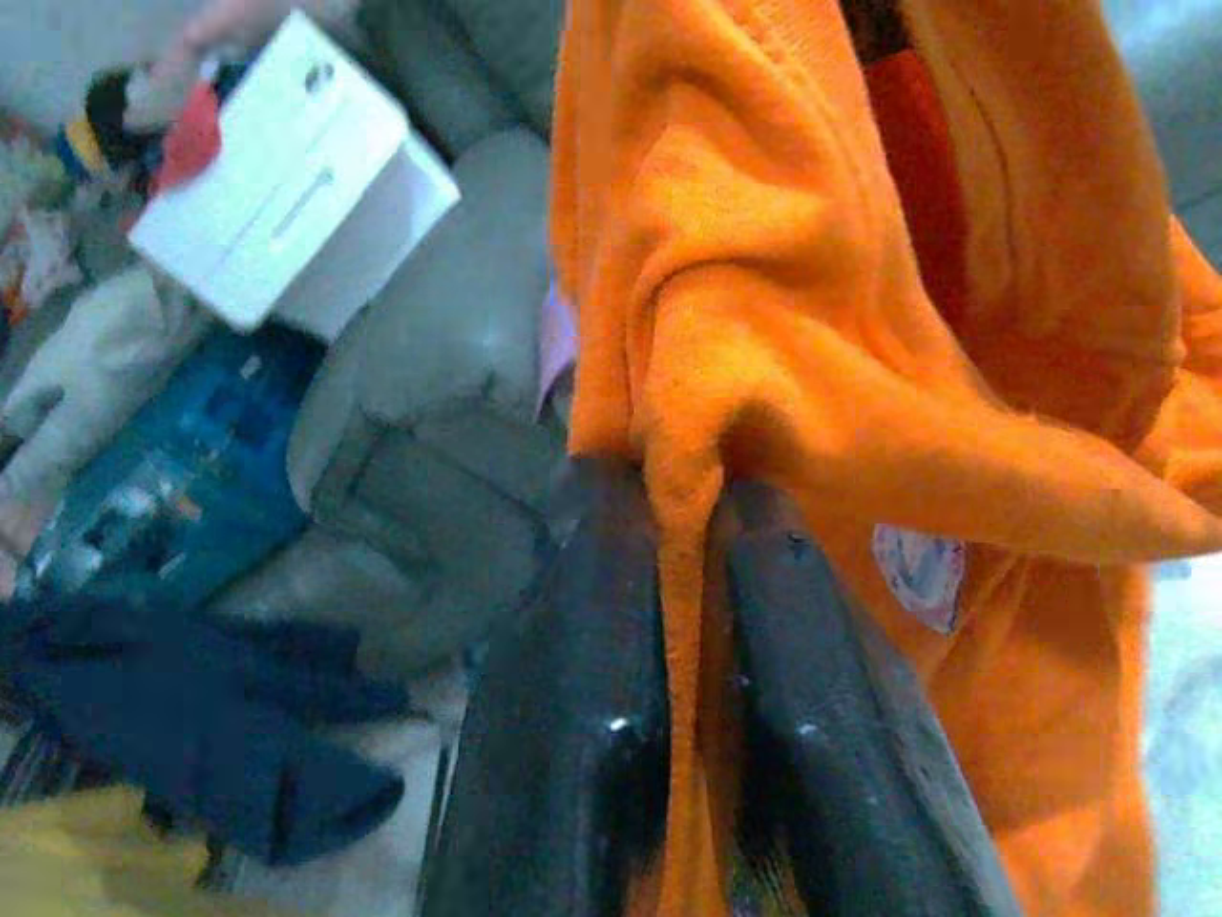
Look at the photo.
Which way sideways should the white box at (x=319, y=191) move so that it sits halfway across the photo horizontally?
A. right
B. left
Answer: A
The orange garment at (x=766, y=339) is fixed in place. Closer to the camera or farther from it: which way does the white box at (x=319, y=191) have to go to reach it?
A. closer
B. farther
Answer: A
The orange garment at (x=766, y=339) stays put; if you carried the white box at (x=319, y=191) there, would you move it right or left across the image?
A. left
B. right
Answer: B
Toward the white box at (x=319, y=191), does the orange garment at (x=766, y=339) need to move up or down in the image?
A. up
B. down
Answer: A
